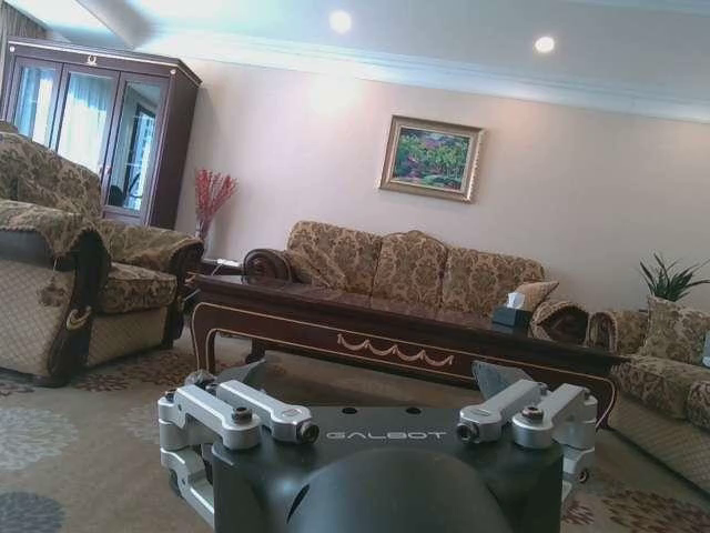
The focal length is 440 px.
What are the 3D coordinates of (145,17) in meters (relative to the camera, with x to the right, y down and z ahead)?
(-1.815, -2.245, 3.818)

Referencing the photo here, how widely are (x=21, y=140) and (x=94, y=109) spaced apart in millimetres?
1891

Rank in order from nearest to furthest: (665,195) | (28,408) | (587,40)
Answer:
(28,408)
(587,40)
(665,195)

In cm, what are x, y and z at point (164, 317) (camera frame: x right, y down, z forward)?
(-101.0, 25.8, 235.7)

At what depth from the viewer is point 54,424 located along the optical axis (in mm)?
1364

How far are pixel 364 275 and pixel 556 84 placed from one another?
89.47 inches

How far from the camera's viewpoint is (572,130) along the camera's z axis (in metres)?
3.59

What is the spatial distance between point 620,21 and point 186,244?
308.1cm

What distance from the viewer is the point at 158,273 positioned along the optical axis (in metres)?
2.18

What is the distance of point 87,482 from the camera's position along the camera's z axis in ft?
3.59

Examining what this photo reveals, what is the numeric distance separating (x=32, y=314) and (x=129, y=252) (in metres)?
0.82

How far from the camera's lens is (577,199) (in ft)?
11.72

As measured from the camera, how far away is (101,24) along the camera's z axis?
3642 mm

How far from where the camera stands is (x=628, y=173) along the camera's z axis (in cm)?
353.2

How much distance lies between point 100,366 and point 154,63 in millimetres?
2654

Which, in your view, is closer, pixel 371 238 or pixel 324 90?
pixel 371 238

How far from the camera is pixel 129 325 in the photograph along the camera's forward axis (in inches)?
80.36

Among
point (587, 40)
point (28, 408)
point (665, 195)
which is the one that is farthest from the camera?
point (665, 195)

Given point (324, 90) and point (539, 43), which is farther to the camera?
point (324, 90)

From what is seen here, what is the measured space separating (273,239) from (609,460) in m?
2.89

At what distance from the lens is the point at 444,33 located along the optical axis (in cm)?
328.1

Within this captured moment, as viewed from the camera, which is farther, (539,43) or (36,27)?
(36,27)

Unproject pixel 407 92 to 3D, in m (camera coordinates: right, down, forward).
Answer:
(0.497, -1.529, 3.735)
